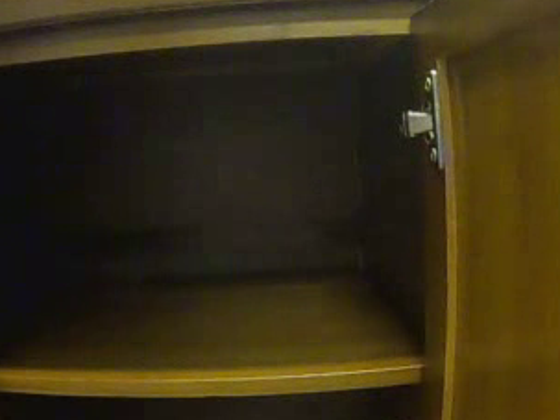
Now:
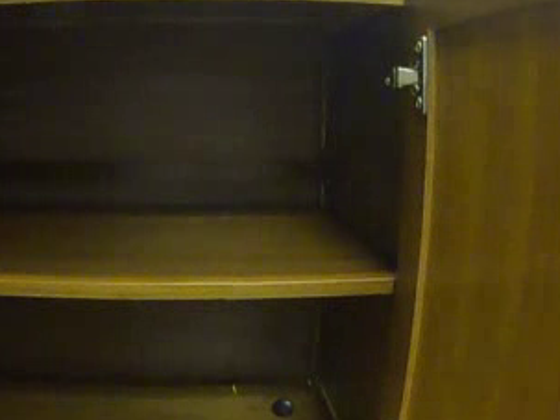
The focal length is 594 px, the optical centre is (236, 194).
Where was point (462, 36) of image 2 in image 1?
[480, 64]
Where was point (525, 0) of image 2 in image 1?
[550, 5]
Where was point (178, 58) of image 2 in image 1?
[194, 112]
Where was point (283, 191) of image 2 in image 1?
[320, 250]
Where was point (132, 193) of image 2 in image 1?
[155, 259]
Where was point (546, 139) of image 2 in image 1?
out of view
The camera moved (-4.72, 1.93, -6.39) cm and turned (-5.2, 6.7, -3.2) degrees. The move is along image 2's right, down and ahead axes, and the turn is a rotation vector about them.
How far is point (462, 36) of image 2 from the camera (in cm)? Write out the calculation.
Match in image 1: (480, 64)
Lens distortion: too large to triangulate
Depth ≈ 32.4 cm
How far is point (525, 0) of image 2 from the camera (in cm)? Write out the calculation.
Match in image 1: (550, 5)
Lens distortion: too large to triangulate
Depth ≈ 25.2 cm
